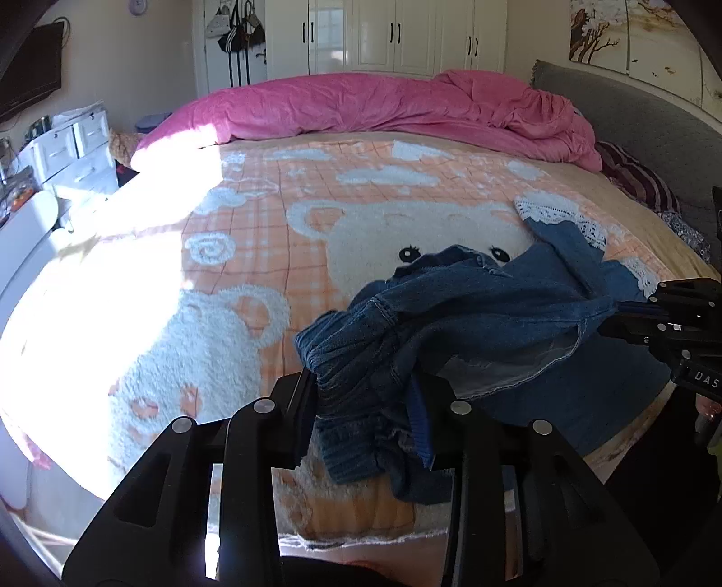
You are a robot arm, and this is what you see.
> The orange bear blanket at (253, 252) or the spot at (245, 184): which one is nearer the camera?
The orange bear blanket at (253, 252)
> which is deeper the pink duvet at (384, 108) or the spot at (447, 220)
The pink duvet at (384, 108)
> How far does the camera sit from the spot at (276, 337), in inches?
Roughly 8.3 inches
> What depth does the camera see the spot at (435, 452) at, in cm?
Roughly 6.1 centimetres
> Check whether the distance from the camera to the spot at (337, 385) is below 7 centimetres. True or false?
False
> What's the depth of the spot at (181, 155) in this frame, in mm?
Roughly 634 millimetres
